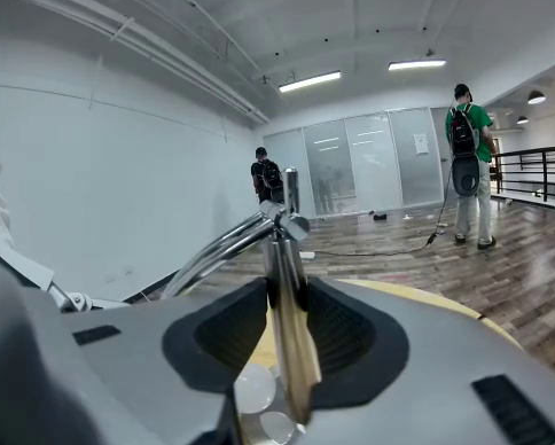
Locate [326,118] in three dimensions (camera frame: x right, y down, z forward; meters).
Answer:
(1.225, -2.571, 3.723)

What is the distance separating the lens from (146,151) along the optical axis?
5.929 feet

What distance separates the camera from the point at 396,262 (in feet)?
5.388

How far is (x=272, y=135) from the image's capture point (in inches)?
170.86

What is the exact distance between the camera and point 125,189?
63.37 inches

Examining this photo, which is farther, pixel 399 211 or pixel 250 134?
pixel 250 134

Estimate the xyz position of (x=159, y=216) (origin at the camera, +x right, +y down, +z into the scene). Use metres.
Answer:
(-1.544, -0.039, 2.051)

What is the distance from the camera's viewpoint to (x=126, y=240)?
5.361 feet

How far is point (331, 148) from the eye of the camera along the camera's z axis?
12.674 feet

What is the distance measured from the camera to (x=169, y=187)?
2176 mm

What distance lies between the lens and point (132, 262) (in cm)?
168.5

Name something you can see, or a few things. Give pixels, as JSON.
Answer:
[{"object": "joint", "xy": [287, 226]}]

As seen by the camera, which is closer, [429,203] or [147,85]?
[147,85]

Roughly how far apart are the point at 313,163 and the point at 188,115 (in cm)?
301.3

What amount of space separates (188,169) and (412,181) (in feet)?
15.371

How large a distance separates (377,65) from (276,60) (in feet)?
8.447

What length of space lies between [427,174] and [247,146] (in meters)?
4.520

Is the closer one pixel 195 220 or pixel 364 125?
pixel 195 220
